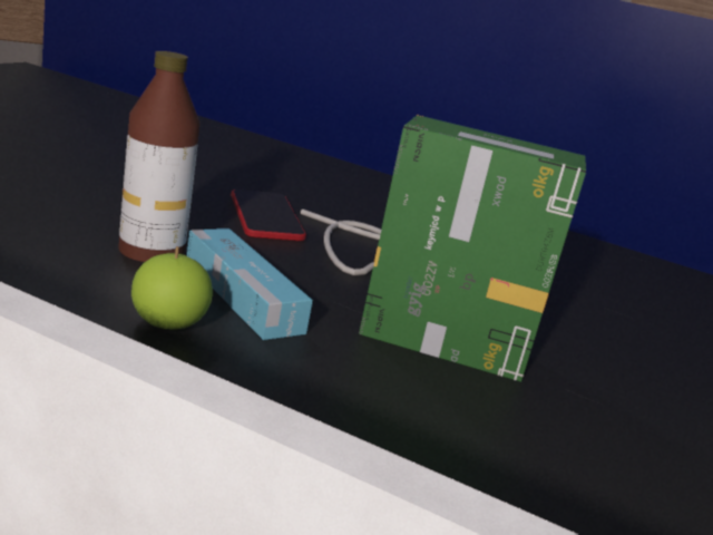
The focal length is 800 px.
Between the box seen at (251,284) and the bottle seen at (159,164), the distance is 15.6 cm.
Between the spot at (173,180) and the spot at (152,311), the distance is 17.1 cm.
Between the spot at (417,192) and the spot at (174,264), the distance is 21.4 cm.
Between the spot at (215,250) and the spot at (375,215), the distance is 35.5 cm.
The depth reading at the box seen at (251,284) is 71.3 cm.
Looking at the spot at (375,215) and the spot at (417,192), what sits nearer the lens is the spot at (417,192).
